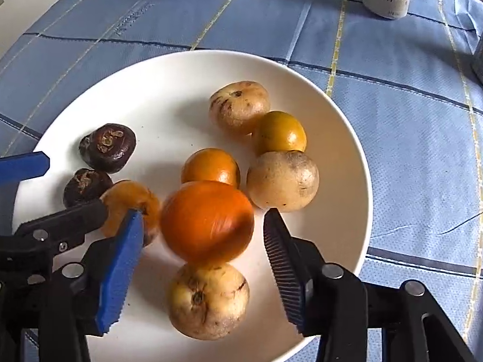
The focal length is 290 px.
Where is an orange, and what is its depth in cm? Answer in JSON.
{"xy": [206, 219], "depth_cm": 13.0}
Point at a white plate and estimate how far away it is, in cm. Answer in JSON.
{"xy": [159, 95], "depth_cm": 25.9}
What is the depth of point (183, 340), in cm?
14.1
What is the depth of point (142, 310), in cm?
15.8
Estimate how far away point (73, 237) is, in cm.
12.2
